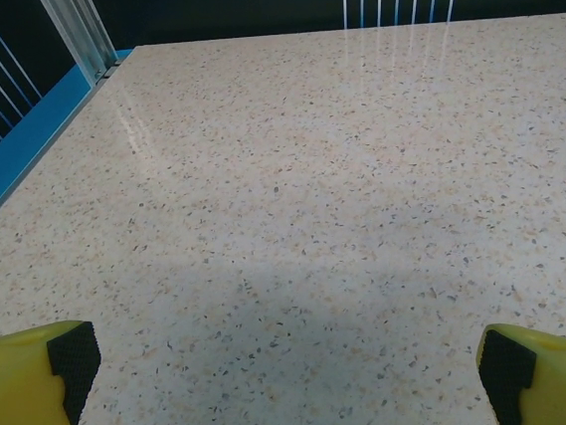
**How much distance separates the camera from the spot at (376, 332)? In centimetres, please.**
Roughly 19.4 centimetres.

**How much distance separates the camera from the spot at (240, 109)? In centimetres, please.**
Roughly 34.4 centimetres.

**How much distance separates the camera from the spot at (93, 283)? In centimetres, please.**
Roughly 24.0 centimetres.

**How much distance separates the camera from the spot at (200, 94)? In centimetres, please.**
Roughly 37.3 centimetres.

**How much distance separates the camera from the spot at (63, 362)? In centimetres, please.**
Roughly 8.2 centimetres.

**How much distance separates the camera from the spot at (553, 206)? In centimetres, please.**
Roughly 22.8 centimetres.

